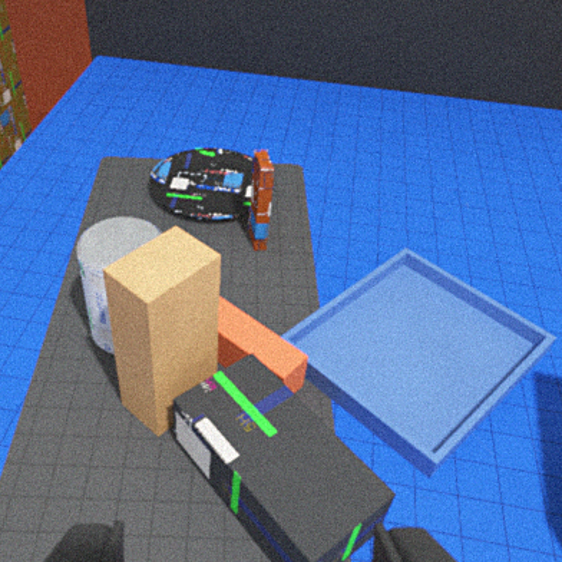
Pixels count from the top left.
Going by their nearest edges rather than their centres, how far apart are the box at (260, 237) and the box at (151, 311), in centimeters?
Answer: Approximately 17.4 cm
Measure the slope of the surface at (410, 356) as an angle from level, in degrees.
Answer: Approximately 0°
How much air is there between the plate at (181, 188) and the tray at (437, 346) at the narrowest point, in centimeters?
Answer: Approximately 16.2 cm
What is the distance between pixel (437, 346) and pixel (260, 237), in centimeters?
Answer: Approximately 21.6 cm
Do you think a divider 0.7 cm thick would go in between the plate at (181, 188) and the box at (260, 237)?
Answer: Yes
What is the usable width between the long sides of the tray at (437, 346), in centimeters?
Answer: Approximately 15.7 cm
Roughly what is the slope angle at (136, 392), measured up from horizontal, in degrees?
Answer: Approximately 90°
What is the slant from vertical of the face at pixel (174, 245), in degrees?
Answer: Approximately 90°
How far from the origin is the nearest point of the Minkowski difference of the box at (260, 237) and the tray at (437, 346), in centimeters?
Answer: Approximately 11.2 cm
